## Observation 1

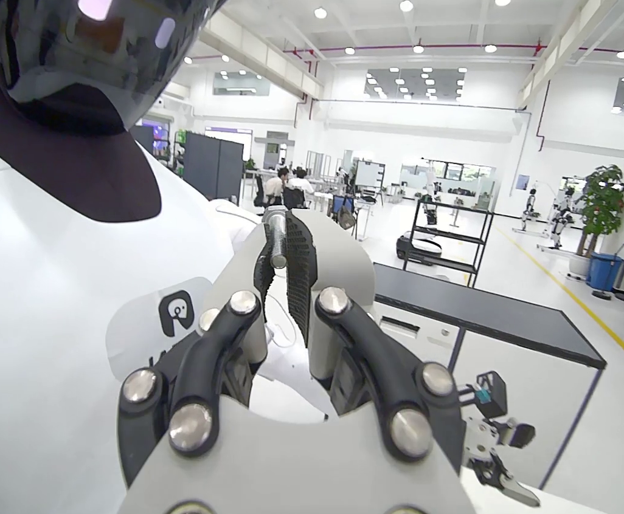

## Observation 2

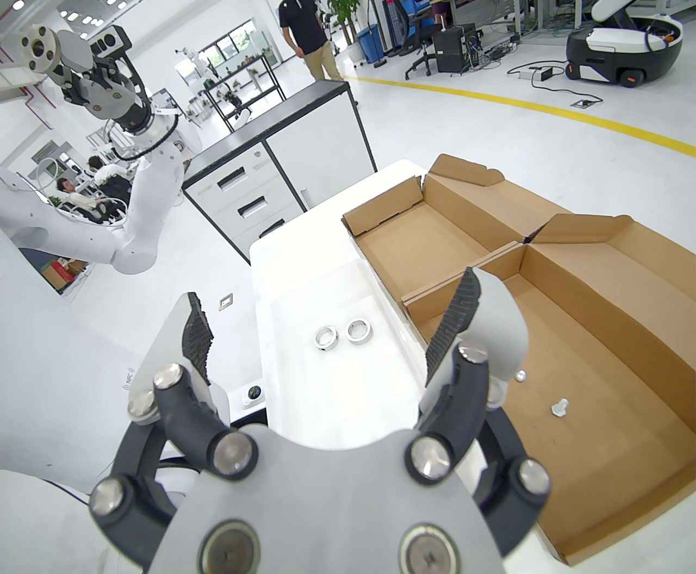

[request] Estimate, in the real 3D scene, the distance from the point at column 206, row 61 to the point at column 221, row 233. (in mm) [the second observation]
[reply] Roughly 5348 millimetres.
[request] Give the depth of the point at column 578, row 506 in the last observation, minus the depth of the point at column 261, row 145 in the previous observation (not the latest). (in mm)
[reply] -6502 millimetres.
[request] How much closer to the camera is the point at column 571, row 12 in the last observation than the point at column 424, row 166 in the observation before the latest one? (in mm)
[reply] 4083 millimetres.
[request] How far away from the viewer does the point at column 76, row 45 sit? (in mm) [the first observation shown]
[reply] Roughly 173 millimetres.
